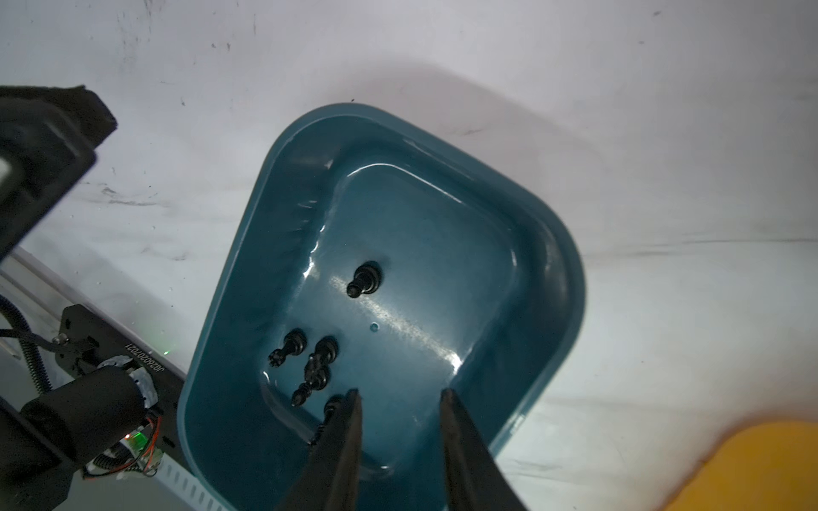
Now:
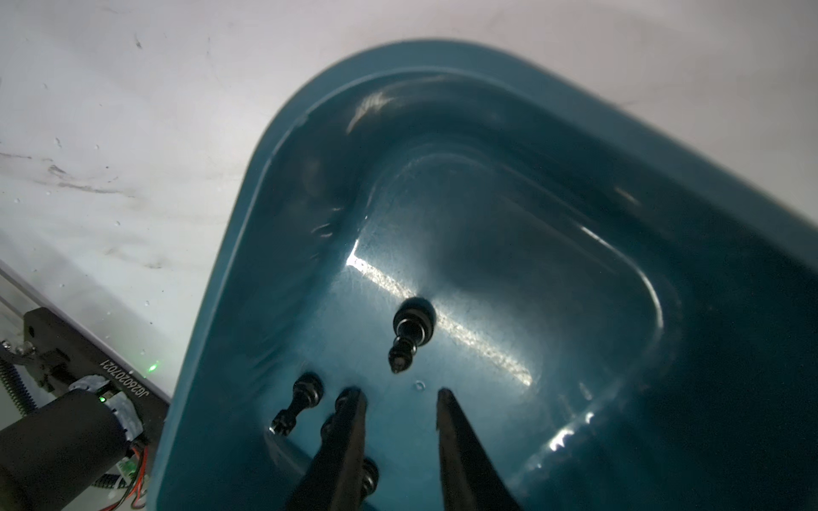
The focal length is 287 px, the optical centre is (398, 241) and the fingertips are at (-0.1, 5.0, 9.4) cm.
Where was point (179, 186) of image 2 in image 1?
[203, 196]
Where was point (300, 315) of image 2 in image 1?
[288, 283]
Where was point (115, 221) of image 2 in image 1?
[152, 226]
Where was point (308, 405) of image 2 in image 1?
[295, 352]
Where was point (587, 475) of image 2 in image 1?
[483, 371]
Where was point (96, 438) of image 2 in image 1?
[123, 402]
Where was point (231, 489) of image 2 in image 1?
[234, 419]
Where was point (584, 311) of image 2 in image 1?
[471, 258]
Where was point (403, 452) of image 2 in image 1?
[365, 385]
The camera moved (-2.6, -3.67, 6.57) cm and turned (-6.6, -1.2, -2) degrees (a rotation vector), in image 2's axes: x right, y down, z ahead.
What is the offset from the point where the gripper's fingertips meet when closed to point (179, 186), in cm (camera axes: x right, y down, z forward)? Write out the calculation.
In image 1: (203, 196)
Lens distortion: small
With the camera's turn undone = (203, 196) rotated by (6.6, 1.2, 2) degrees = (209, 155)
Disparity in y = 155 − 186 = -31 px
Pixels from centre = 155 − 241 = -86 px
Depth = (focal length × move down − pixels from centre × move ahead) ÷ disparity = (287 × (-3.67) − (-86) × 6.57) ÷ (-31) = (-1053.29 − (-565.02)) ÷ (-31) = -488.27 ÷ (-31) = 15.8 cm
Right of the camera ≈ -12.1 cm
Down from the camera ≈ -2.8 cm
Offset = (right, down, depth) − fingertips = (-12.1, -2.8, 15.8) − (-0.1, 5.0, 9.4) = (-12.0, -7.8, 6.4) cm
Would the fingertips close on that exact spot? no
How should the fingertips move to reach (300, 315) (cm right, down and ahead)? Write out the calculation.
In image 1: (288, 283)
Lens distortion: small
With the camera's turn undone = (288, 283) rotated by (6.6, 1.2, 2) degrees = (295, 246)
Disparity in y = 246 − 315 = -69 px
Pixels from centre = 246 − 241 = 5 px
Depth = (focal length × move down − pixels from centre × move ahead) ÷ disparity = (287 × (-3.67) − 5 × 6.57) ÷ (-69) = (-1053.29 − 32.85) ÷ (-69) = -1086.14 ÷ (-69) = 15.7 cm
Right of the camera ≈ -5.4 cm
Down from the camera ≈ 3.8 cm
Offset = (right, down, depth) − fingertips = (-5.4, 3.8, 15.7) − (-0.1, 5.0, 9.4) = (-5.3, -1.2, 6.3) cm
Would the fingertips close on that exact spot? no
